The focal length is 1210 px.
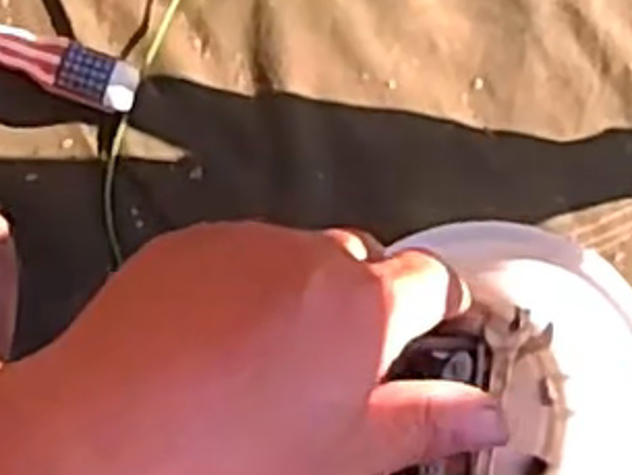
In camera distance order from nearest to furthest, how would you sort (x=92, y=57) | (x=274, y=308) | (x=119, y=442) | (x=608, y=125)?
(x=119, y=442) < (x=274, y=308) < (x=92, y=57) < (x=608, y=125)

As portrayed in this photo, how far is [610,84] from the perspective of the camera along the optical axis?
0.861m

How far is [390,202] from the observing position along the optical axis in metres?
0.831

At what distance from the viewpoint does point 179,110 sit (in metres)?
0.797

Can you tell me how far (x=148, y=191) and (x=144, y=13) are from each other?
117mm

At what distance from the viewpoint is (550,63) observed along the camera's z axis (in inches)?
33.52

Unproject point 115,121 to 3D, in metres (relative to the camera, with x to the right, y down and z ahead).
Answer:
(-0.131, -0.076, 0.783)

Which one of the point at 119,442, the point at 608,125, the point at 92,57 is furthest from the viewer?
the point at 608,125

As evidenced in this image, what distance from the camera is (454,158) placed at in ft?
2.760

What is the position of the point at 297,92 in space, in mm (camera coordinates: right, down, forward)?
(-13, -97, 814)

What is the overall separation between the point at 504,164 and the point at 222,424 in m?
0.575

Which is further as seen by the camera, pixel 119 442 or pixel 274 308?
pixel 274 308

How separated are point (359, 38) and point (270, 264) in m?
0.510

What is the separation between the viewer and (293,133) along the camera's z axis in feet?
2.672

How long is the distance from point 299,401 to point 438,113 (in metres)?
0.542

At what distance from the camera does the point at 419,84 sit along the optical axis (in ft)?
2.727

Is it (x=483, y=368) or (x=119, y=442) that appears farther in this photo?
(x=483, y=368)

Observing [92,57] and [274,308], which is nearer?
[274,308]

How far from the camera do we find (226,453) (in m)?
0.306

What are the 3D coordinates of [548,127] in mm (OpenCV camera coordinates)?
(157, -75, 852)

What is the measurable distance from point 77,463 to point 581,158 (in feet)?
2.059

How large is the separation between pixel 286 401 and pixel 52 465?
63mm

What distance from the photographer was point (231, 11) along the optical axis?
2.638 feet
